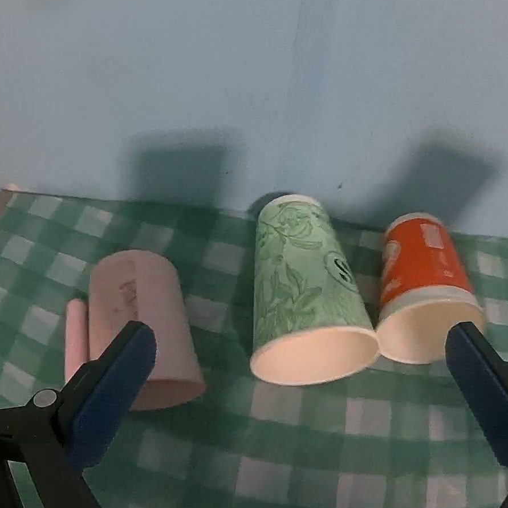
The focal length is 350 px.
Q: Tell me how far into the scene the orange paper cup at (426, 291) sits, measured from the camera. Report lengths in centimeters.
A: Looks like 20.9 cm.
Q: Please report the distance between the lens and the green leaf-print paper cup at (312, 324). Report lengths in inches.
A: It's roughly 7.2 in from the lens.
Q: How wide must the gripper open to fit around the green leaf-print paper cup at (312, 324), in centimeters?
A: Probably around 6.7 cm.
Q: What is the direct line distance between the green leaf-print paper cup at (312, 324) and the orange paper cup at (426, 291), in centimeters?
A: ~7.9 cm
